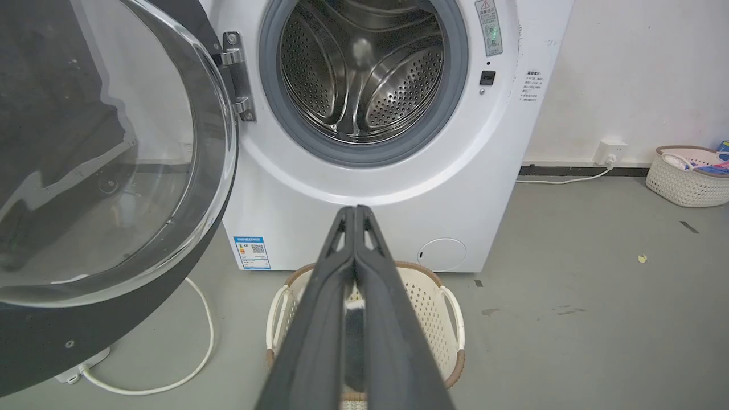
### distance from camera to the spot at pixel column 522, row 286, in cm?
The spot at pixel column 522, row 286 sits about 69.6 centimetres away.

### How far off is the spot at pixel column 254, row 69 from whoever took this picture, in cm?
About 45.0 centimetres from the camera.

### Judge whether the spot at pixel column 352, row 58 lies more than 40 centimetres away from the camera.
Yes.

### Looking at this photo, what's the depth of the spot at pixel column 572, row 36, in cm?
I'd estimate 85.9 centimetres.

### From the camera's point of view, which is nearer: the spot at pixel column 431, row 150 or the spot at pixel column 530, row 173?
I'd say the spot at pixel column 431, row 150.

